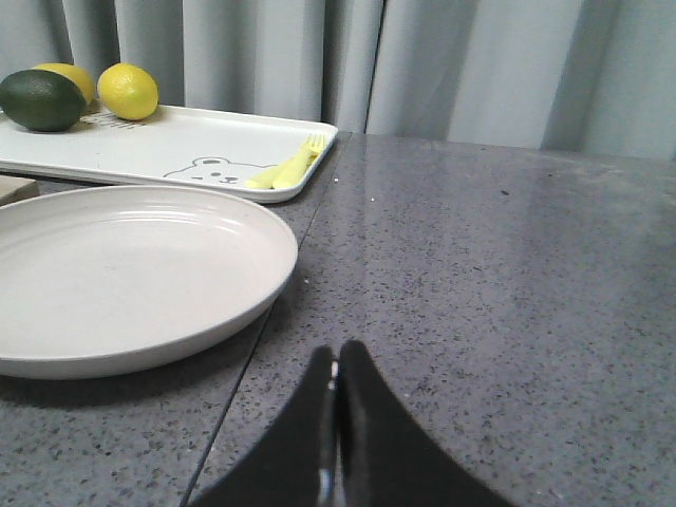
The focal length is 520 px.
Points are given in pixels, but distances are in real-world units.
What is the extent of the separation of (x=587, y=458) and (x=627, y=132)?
1.800 feet

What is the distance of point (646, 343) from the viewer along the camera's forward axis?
0.275 meters

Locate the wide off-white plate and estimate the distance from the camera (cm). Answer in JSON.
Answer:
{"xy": [127, 274], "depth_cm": 30.8}

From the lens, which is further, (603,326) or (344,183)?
(344,183)

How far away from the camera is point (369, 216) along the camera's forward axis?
0.417m

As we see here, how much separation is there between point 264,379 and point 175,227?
0.171 meters

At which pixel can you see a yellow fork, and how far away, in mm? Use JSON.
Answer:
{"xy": [286, 169], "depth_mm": 481}

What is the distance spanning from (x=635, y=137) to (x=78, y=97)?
0.653 meters

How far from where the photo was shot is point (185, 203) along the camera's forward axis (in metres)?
0.376

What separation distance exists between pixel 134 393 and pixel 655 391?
23.4cm

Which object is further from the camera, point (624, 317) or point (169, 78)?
point (169, 78)

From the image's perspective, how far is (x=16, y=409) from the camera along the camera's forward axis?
0.211m

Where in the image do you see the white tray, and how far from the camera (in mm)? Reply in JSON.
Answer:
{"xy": [180, 147], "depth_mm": 565}

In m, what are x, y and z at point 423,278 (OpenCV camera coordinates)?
(0.052, 0.023, 0.327)

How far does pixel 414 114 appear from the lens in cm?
67.0

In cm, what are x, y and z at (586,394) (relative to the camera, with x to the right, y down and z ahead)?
(11.1, 6.9, 23.6)

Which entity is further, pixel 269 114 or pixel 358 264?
pixel 269 114

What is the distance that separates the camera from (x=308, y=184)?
0.486 meters

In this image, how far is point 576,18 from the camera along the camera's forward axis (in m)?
0.569

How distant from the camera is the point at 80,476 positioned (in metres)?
0.184
